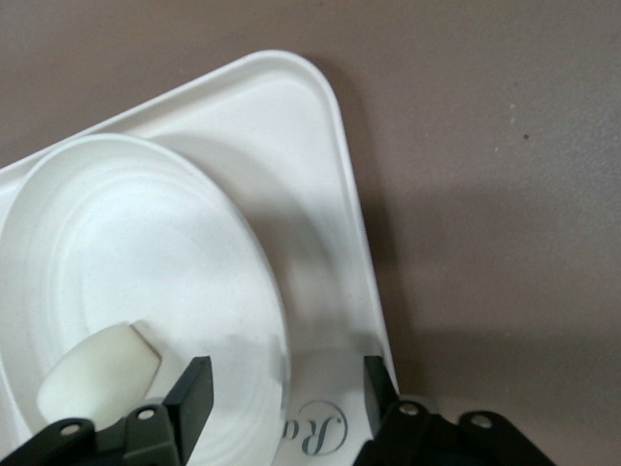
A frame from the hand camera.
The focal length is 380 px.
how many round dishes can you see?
There is one round dish in view.
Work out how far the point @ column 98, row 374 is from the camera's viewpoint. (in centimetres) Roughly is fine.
18
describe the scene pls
A white tray with rounded corners sits on a brownish surface, with a round white dish on it. A smooth off-white piece with one flat-cut end rests in the dish. Two black gripper fingers reach in from the bottom edge.
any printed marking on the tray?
Yes, there's a dark circular logo with lettering printed near the bottom of the tray.
